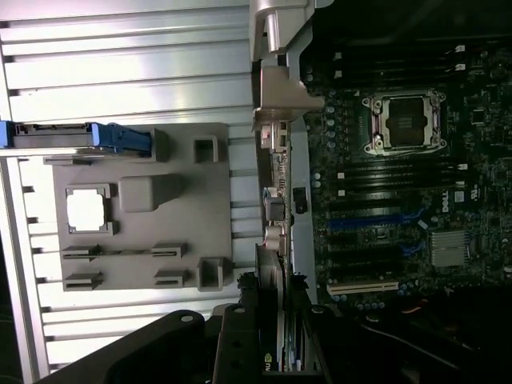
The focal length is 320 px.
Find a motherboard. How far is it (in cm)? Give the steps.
Position in the image: (411, 132)
Endpoints: (406, 45), (411, 296)
Apparent size = √((411 - 406)² + (296 - 45)²) = 251 px
Real size ≈ 30.6 cm
Distance from the camera = focal length × real size / apparent size = 320 × 30.6 / 251 = 39.0 cm
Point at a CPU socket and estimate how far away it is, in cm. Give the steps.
Position in the image: (406, 116)
Endpoints: (371, 124), (440, 121)
Apparent size = √((440 - 371)² + (124 - 121)²) = 69 px
Real size ≈ 8.4 cm
Distance from the camera = focal length × real size / apparent size = 320 × 8.4 / 69 = 39.0 cm
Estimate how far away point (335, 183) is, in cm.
38.0
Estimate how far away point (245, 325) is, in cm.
9.9
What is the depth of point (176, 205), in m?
0.396
